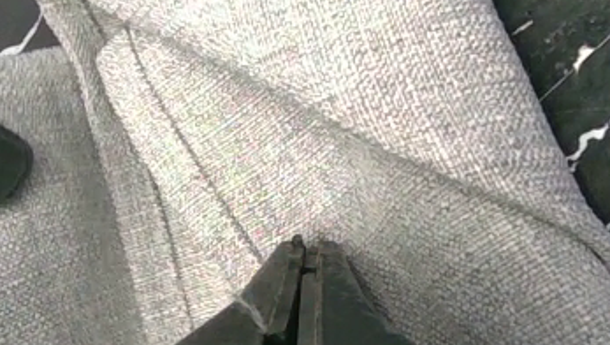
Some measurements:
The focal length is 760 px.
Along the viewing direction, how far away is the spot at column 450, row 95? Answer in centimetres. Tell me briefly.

The depth of the spot at column 450, row 95 is 13 centimetres.

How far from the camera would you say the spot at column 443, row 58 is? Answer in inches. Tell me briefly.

The depth of the spot at column 443, row 58 is 5 inches.

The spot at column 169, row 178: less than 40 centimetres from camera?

Yep.

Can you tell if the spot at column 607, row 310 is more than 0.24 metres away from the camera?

Nope.

